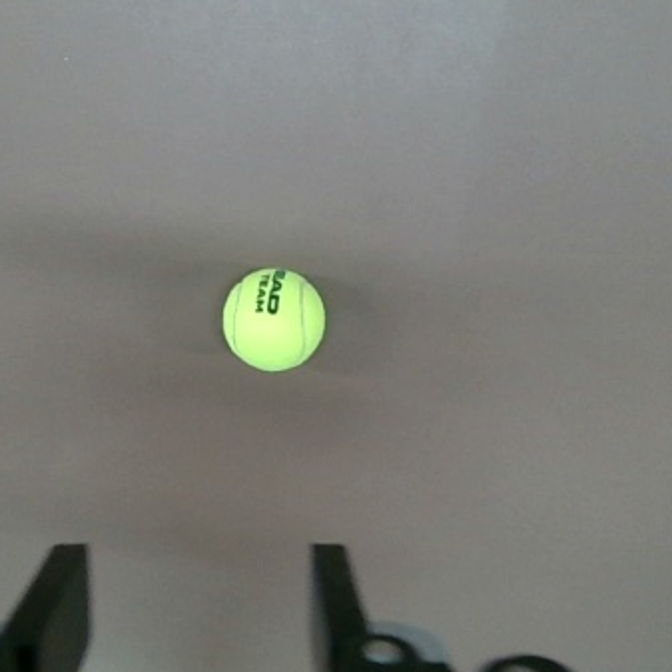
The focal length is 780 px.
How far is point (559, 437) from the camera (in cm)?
54.5
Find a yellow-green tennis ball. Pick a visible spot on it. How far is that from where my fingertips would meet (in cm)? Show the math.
Where the fingertips would meet: pixel (197, 584), depth ~ 16.4 cm
Yellow-green tennis ball: pixel (272, 314), depth ~ 46.1 cm
Ahead = object depth - fingertip depth = 46.1 - 16.4 = 29.7 cm
Right of the fingertips ~ 2.6 cm
Down from the fingertips ~ -4.9 cm
Straight-line distance = sqrt(ahead**2 + right**2 + down**2) = sqrt(29.7**2 + 2.6**2 + (-4.9)**2) = 30.2 cm
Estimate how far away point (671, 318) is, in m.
0.521
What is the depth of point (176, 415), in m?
0.553
